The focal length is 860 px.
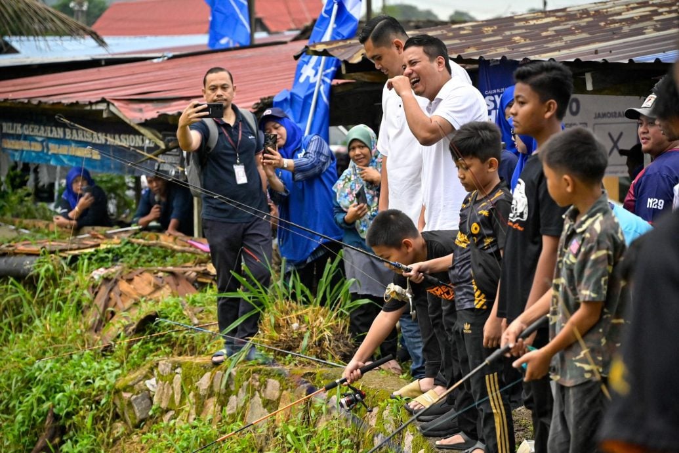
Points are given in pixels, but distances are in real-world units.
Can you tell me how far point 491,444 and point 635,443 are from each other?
2552mm

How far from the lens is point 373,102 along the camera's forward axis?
9219mm

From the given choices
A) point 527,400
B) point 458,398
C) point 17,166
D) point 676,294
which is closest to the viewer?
point 676,294

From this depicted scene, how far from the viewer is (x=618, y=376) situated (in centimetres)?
185

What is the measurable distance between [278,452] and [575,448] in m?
3.08

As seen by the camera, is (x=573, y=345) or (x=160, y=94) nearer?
(x=573, y=345)

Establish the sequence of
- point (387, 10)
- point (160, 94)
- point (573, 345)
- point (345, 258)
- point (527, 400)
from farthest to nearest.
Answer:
point (387, 10)
point (160, 94)
point (345, 258)
point (527, 400)
point (573, 345)

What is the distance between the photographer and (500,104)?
644cm

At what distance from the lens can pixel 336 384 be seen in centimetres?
477

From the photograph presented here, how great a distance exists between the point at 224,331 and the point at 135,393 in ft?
4.48

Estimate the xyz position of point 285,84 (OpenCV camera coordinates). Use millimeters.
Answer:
(-655, -1709, 10336)

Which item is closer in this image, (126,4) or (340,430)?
(340,430)

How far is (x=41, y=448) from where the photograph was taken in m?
7.69

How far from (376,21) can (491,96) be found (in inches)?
81.5

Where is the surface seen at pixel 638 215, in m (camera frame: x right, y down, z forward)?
(1.73, -0.07, 4.96)

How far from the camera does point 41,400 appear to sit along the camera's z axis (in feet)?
25.9

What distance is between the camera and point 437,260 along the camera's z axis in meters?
4.68

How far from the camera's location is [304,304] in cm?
704

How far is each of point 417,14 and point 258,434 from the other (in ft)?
174

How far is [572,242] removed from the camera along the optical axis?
10.5ft

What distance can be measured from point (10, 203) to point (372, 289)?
8.19m

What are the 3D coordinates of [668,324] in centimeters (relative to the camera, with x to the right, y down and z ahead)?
(67, 20, 174)

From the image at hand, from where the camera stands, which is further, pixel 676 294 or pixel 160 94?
pixel 160 94
